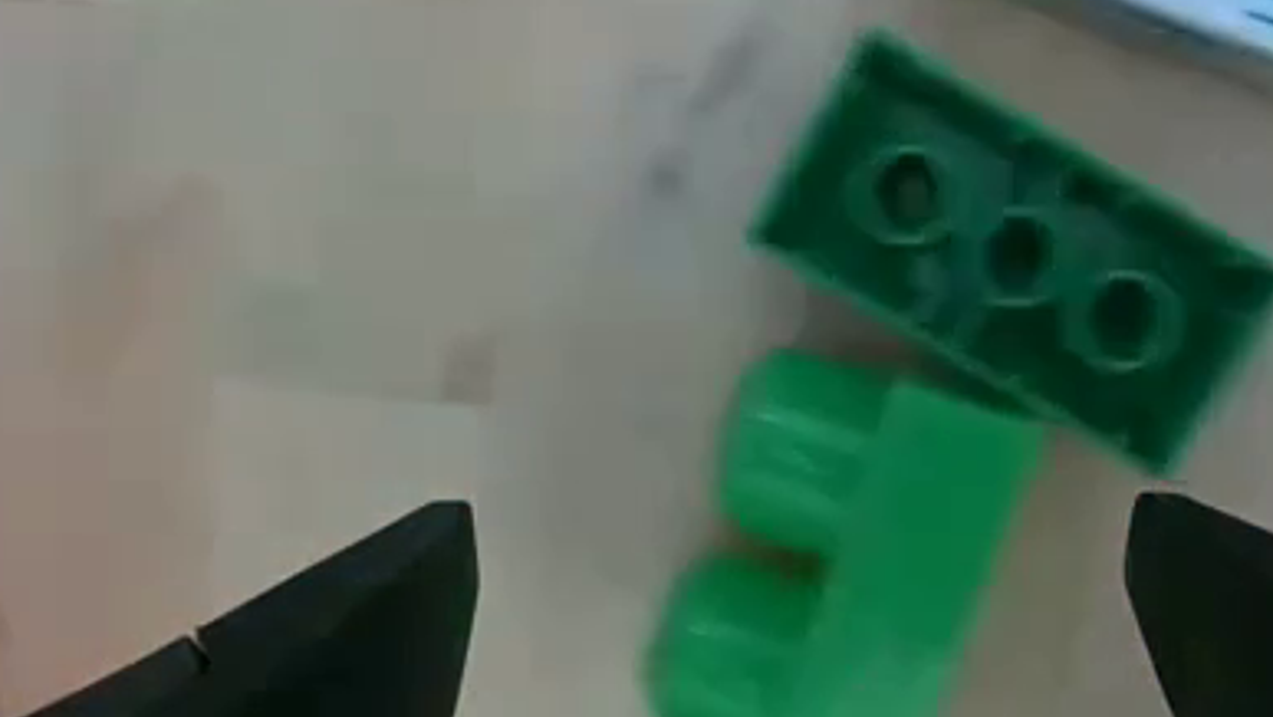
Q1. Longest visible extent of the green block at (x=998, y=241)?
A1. 62 mm.

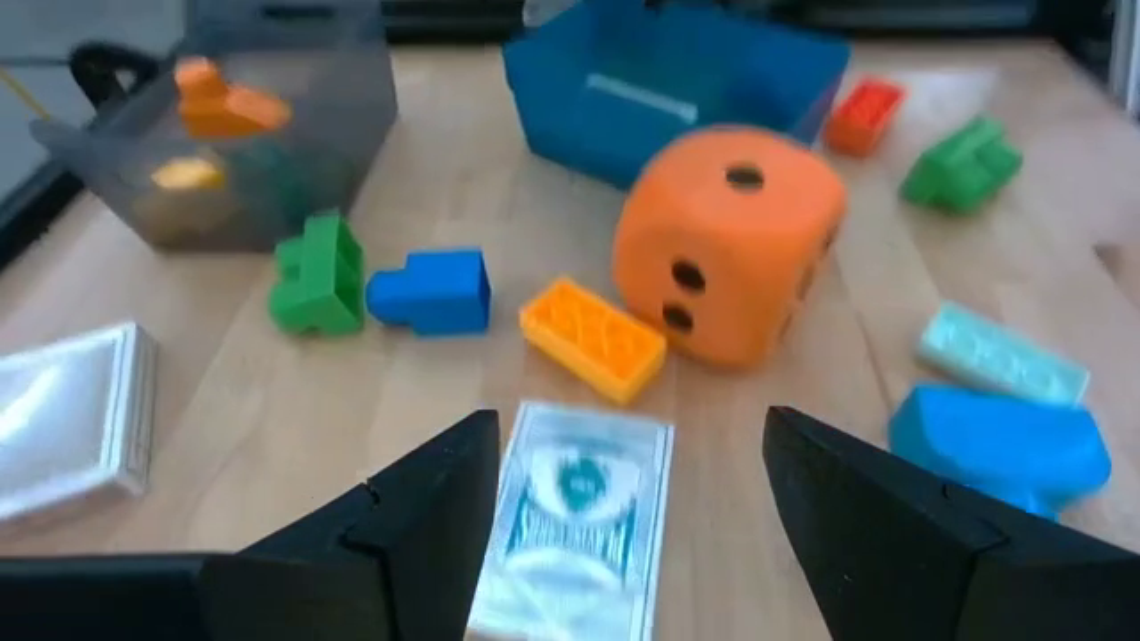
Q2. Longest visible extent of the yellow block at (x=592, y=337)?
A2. 67 mm.

